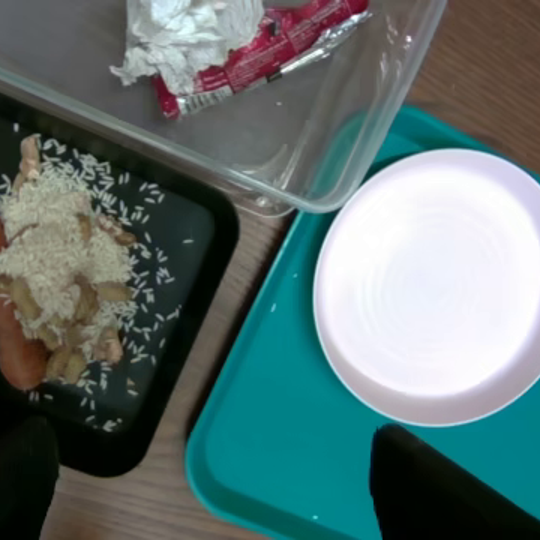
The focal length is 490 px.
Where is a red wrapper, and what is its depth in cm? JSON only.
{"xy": [293, 24], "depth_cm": 28.9}
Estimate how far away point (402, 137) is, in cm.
32.8
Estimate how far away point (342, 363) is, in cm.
33.2
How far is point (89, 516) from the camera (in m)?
0.34
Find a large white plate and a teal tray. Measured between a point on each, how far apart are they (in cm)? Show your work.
Large white plate: pixel (446, 276), depth: about 34.0 cm
Teal tray: pixel (279, 444), depth: about 34.4 cm
Difference across the image: about 16.6 cm
Depth difference = 34.4 - 34.0 = 0.4 cm
Total distance = sqrt(difference across the image^2 + depth difference^2) = sqrt(16.6^2 + 0.4^2) = 16.6 cm
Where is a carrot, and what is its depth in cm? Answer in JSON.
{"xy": [23, 354], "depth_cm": 29.3}
